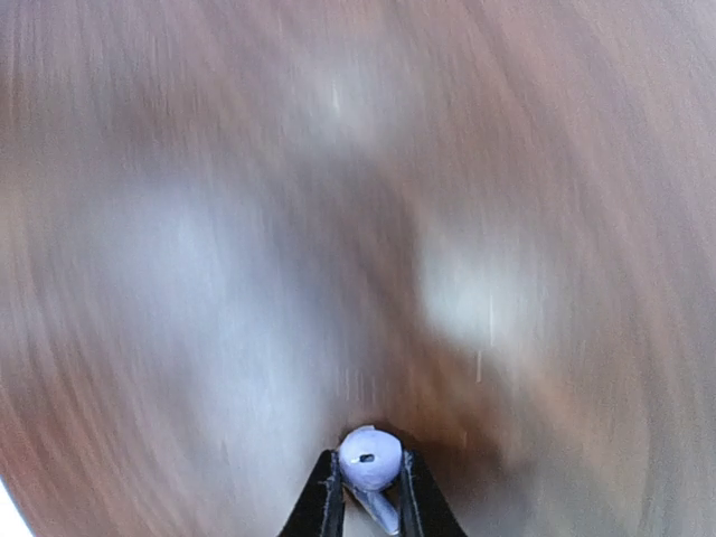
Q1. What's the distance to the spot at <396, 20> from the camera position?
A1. around 9.5 centimetres

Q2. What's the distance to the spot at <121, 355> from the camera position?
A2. around 10.4 centimetres

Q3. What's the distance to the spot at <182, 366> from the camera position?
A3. around 10.1 centimetres

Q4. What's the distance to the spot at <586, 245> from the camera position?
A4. around 8.9 centimetres

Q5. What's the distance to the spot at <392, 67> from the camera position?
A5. around 9.5 centimetres

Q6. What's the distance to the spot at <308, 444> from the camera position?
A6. around 9.7 centimetres

